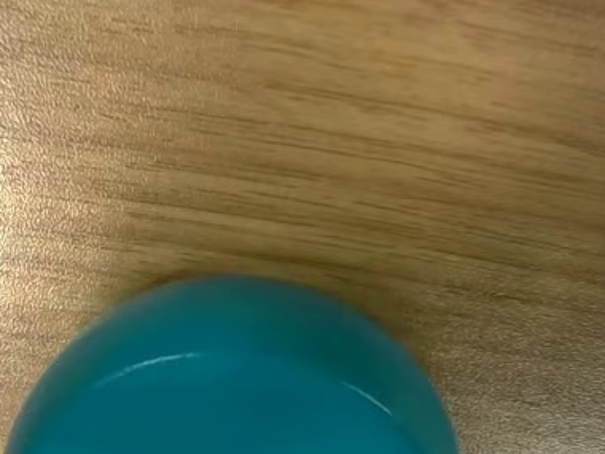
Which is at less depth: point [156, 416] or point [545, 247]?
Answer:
point [156, 416]
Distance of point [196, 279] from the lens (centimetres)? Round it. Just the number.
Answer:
8
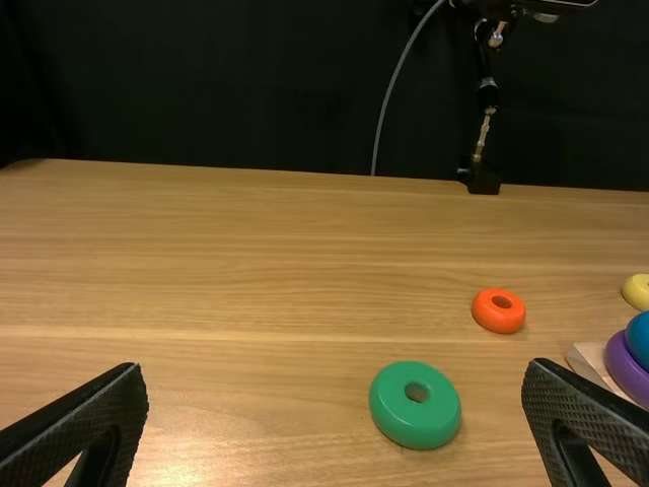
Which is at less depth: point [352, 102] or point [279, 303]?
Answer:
point [279, 303]
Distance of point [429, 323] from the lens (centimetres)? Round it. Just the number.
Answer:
33
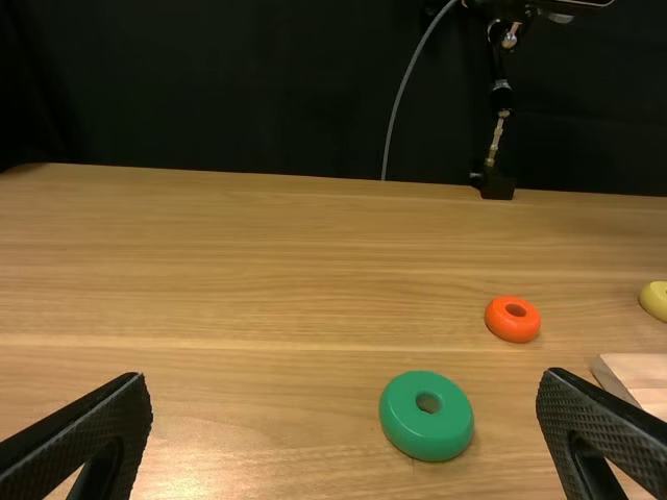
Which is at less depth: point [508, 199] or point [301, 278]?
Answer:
point [301, 278]
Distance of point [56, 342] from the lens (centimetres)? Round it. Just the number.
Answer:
29
